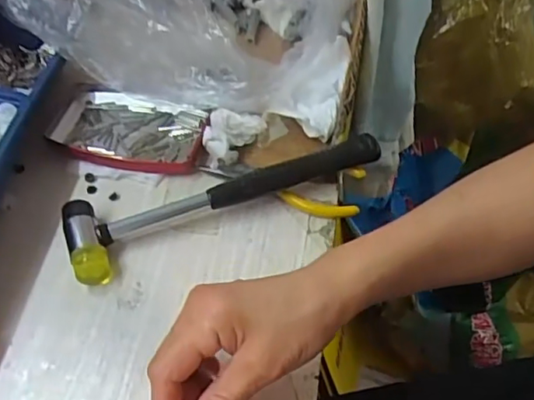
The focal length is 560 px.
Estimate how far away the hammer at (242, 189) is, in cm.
40.8
